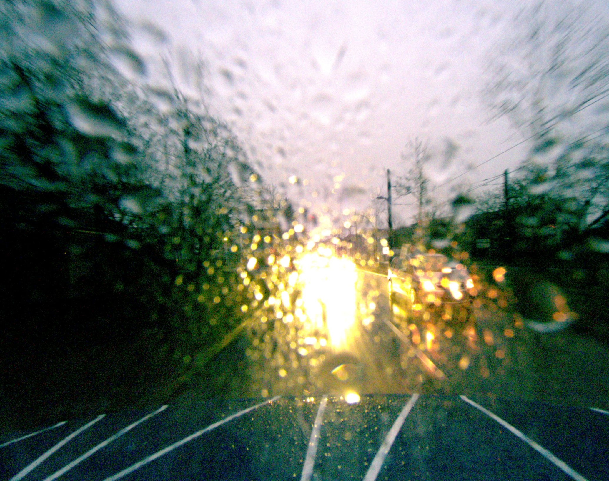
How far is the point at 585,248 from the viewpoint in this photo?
1015 inches

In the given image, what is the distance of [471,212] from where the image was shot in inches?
1020

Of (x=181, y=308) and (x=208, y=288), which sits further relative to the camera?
(x=208, y=288)

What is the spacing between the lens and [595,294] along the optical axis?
838 centimetres

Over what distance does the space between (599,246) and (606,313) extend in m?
29.6

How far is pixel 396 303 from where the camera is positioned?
8.37 meters

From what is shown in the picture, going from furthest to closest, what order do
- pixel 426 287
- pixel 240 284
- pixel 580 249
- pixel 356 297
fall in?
pixel 580 249
pixel 240 284
pixel 356 297
pixel 426 287

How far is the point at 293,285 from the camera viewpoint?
53.6 ft

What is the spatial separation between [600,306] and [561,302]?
854 millimetres

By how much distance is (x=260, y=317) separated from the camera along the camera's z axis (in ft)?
25.1

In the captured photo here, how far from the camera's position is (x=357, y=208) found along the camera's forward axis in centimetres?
2582

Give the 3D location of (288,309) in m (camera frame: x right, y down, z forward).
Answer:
(-0.50, 2.28, 8.77)

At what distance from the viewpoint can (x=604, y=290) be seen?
917cm

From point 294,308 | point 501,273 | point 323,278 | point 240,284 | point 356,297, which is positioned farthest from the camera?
point 501,273

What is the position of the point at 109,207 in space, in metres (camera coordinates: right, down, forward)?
(-5.70, -0.95, 8.51)

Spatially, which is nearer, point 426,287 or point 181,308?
point 181,308

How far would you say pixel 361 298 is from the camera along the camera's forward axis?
33.9 ft

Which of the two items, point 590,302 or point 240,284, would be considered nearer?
point 590,302

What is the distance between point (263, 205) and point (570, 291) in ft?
100

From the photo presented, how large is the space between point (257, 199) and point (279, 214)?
442 inches

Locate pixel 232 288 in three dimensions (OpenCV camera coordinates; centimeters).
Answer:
(-332, 228, 1275)

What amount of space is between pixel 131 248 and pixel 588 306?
15.0 m

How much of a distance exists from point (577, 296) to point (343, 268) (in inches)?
1011
